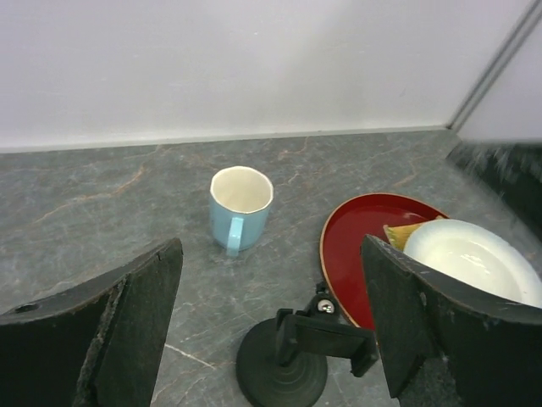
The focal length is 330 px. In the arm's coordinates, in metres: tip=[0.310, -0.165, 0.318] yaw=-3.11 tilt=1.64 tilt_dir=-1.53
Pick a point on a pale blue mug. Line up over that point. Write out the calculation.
Pale blue mug: pixel (241, 191)
Spot straight below the gripper: (227, 406)
Offset right in the image ≈ -0.009 m (as if seen from straight overhead; perspective puts the point's pixel right of the landing spot)
Offset up in the image ≈ 0.248 m
Image right, in the arm's axes = (cos(yaw), sin(yaw)) = (cos(-3.11), sin(-3.11)) = (-1.000, -0.032)
Image up, in the arm's axes = (-sin(yaw), cos(yaw)) = (0.032, -1.000)
Move = offset right × image right + offset up × image up = -0.009 × (-1.000, -0.032) + 0.248 × (0.032, -1.000) = (0.017, -0.248) m
Target = tip + move = (0.310, -0.165) + (0.017, -0.248) = (0.327, -0.413) m
Length of the move = √(0.017² + (-0.248)²) = 0.249 m
Lined up already (within 0.02 m)? 0.249 ≥ 0.02, so no
